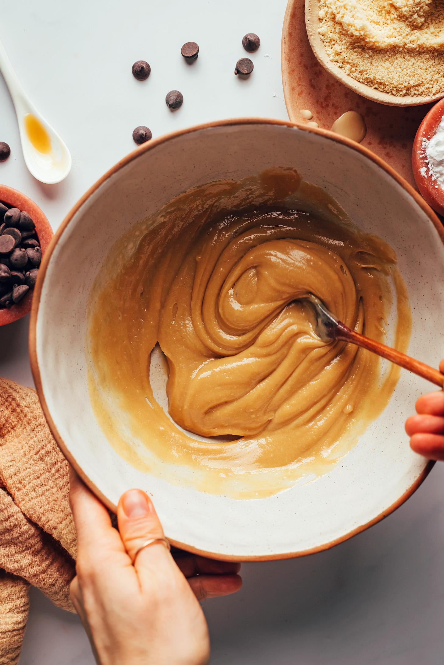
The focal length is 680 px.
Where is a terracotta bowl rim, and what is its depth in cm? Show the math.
Pixel: (92, 190)
Edges: (202, 552), (222, 120)
Size in the image = sqrt((222 - 202)^2 + (552 - 120)^2) = 432 px
True size ≈ 23.0 cm
Distance = focal length * true size / size in the image = 680 * 23.0 / 432 = 36.2 cm
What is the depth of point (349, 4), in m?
0.410
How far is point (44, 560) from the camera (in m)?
0.445
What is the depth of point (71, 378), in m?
0.394
